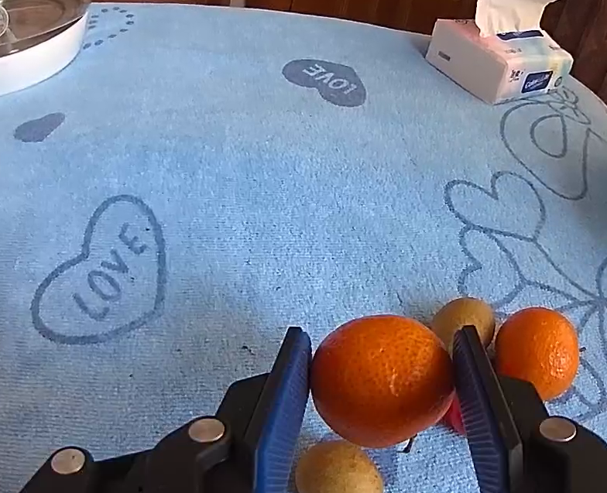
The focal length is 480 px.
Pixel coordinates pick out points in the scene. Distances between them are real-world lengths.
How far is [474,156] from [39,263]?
0.27 m

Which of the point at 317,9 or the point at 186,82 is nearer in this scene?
the point at 186,82

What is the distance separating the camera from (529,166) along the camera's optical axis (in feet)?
1.00

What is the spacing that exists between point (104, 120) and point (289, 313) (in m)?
0.17

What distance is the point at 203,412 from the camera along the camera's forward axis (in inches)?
6.28

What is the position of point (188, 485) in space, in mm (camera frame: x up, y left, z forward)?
(-38, 20, 68)

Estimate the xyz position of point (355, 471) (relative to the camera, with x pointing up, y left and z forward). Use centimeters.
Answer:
(-6.7, -1.3, 13.1)

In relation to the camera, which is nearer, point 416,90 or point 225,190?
point 225,190

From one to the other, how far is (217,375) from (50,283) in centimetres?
8.3

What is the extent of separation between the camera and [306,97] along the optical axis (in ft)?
1.07

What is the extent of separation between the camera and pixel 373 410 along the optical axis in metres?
0.11

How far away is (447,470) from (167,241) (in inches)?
5.94

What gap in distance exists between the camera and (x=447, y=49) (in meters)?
0.40

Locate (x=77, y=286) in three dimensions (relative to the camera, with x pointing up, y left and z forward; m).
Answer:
(-0.018, 0.096, 0.185)

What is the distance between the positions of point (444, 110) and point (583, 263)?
165mm

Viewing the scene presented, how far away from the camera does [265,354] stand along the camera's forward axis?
181 mm

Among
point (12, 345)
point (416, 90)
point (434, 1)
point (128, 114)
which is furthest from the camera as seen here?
point (434, 1)

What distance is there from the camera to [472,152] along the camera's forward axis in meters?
0.31

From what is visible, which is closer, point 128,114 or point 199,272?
point 199,272

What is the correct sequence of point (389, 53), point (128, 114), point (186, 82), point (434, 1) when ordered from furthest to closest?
point (434, 1) > point (389, 53) > point (186, 82) > point (128, 114)

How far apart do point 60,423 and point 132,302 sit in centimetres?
6.0

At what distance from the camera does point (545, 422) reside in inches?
2.95

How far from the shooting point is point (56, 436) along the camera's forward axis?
0.14 metres
